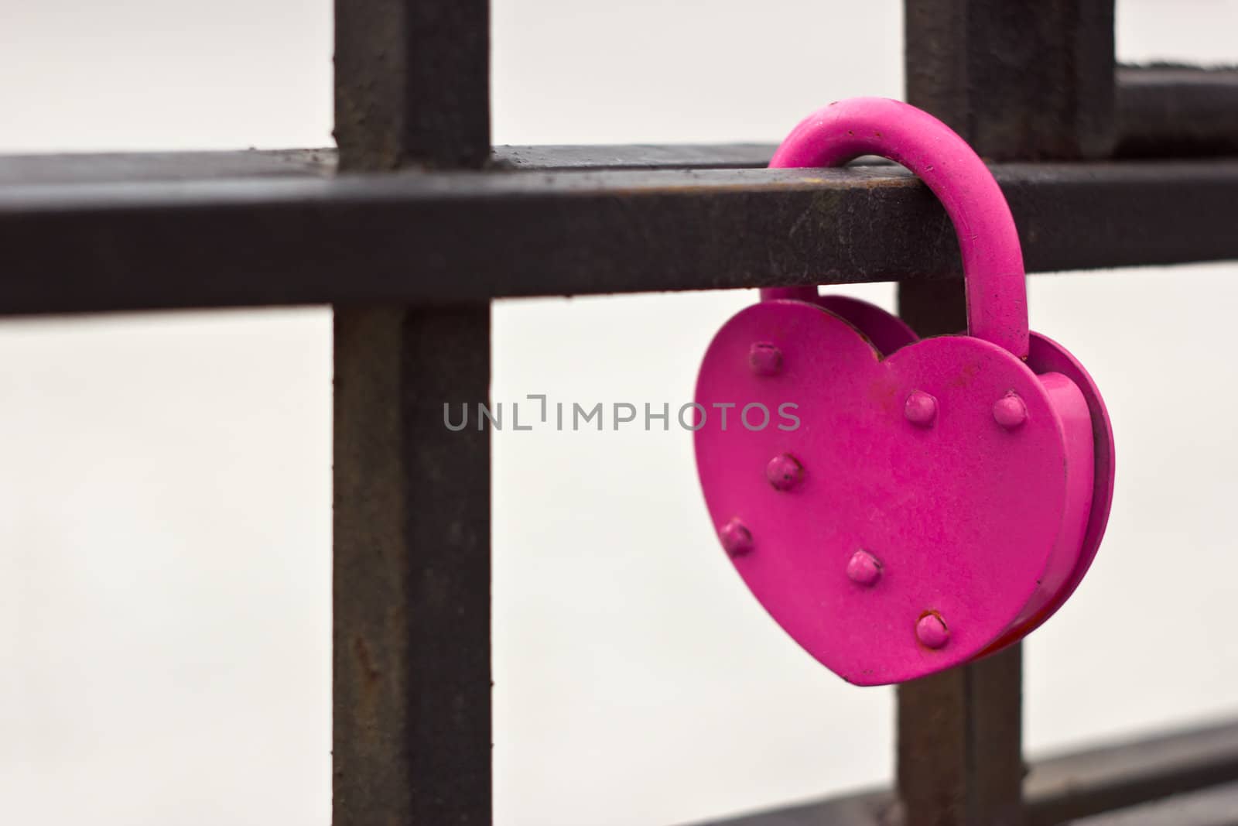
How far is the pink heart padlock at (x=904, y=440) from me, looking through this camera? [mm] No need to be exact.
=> approximately 339 mm
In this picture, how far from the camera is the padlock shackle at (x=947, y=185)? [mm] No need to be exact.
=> approximately 337 mm
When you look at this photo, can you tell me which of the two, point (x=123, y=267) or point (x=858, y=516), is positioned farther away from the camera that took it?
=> point (x=858, y=516)
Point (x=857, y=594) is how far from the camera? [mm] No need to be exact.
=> approximately 350 mm
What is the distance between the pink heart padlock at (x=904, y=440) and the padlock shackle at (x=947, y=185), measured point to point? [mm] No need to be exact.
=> approximately 41 mm
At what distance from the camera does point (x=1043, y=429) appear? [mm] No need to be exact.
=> approximately 320 mm
